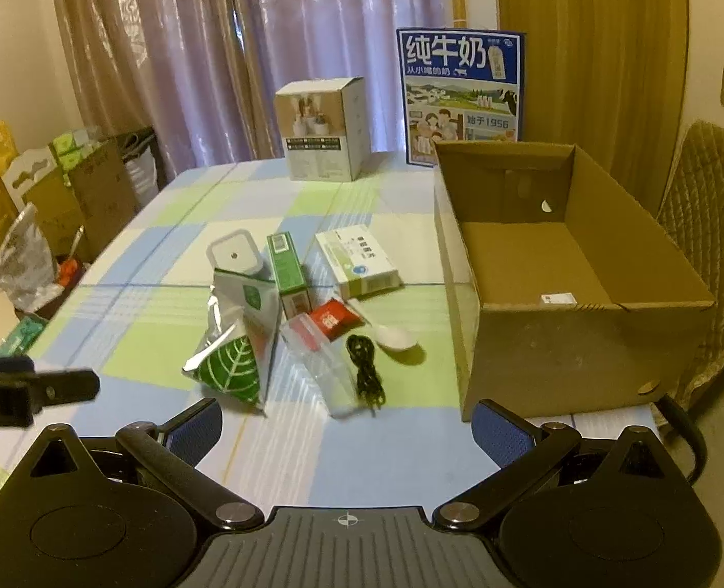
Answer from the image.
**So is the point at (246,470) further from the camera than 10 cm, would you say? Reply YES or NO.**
YES

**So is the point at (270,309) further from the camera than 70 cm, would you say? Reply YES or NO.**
NO

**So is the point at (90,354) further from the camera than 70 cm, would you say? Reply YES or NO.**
NO

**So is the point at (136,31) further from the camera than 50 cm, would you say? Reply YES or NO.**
YES

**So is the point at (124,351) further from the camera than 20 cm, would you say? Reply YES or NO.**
YES

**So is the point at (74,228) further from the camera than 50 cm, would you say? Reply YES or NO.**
YES

